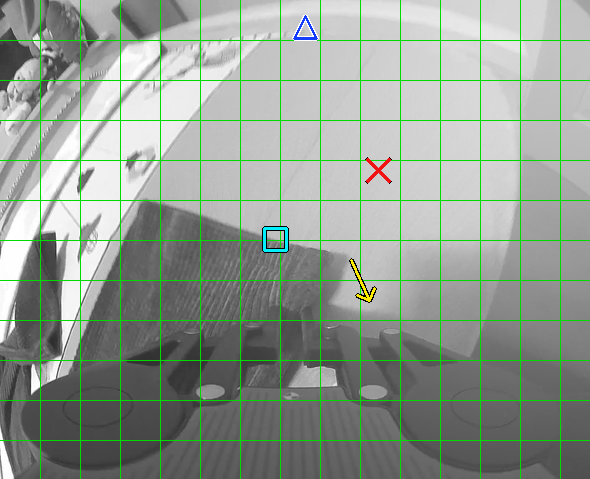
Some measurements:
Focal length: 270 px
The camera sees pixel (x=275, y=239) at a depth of 22 centimeters.
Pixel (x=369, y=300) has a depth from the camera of 18 centimeters.
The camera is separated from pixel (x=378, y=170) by 21 centimeters.
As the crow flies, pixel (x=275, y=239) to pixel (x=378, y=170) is 10 centimeters.
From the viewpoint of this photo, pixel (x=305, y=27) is 32 centimeters away.
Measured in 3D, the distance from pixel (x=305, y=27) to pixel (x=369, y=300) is 40 centimeters.
